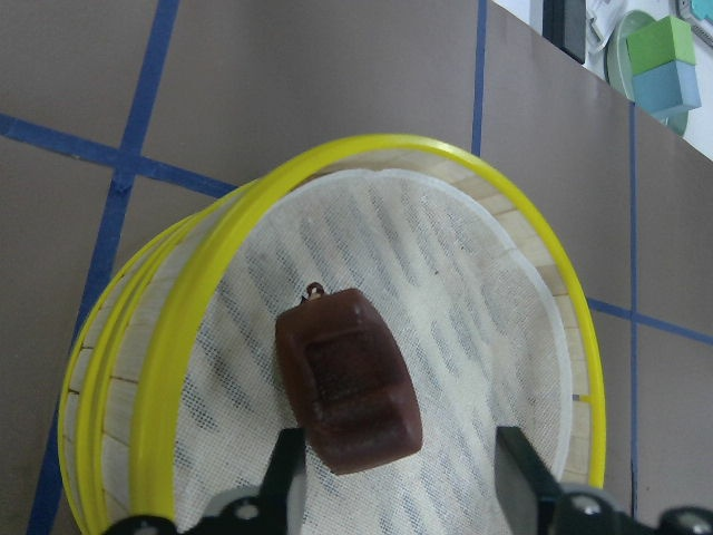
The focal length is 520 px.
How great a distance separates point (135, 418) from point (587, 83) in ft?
1.716

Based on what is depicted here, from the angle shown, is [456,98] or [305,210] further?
[456,98]

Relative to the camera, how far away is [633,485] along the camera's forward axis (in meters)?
0.477

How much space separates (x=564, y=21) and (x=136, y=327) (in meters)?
0.596

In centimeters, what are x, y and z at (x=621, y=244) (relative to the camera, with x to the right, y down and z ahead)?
(25.9, -2.2, 51.4)

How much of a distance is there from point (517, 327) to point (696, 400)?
42.8 centimetres

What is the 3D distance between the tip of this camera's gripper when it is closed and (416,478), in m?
0.078

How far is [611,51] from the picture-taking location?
0.668 meters

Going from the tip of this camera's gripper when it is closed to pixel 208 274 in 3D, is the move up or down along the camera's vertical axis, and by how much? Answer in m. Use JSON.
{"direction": "up", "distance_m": 0.056}

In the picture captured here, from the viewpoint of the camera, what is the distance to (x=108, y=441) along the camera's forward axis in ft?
0.535

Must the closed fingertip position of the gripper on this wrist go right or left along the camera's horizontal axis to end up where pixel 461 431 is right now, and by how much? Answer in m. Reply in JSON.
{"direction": "right", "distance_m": 0.036}

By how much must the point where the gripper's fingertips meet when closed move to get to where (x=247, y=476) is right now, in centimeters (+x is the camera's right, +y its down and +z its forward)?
(-5.2, 1.6, 2.3)

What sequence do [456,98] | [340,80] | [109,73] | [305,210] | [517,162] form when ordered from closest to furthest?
[305,210] < [109,73] < [340,80] < [456,98] < [517,162]

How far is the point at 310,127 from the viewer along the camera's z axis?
0.324m

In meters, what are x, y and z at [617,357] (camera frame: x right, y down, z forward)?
(0.243, 0.086, 0.488)

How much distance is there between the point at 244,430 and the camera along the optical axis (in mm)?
185

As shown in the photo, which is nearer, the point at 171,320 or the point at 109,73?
the point at 171,320

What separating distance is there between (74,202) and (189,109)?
79 millimetres

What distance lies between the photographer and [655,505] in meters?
0.495

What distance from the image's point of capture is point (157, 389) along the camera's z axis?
5.63 inches

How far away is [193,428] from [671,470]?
0.528 meters

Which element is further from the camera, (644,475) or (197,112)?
(644,475)

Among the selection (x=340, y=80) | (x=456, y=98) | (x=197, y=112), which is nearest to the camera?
(x=197, y=112)

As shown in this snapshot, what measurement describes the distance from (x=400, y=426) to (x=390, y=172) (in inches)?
4.22

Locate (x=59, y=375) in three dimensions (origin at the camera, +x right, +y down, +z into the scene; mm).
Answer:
(-137, 49, 233)

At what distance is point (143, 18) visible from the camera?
27.3 centimetres

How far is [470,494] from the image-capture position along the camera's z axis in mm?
245
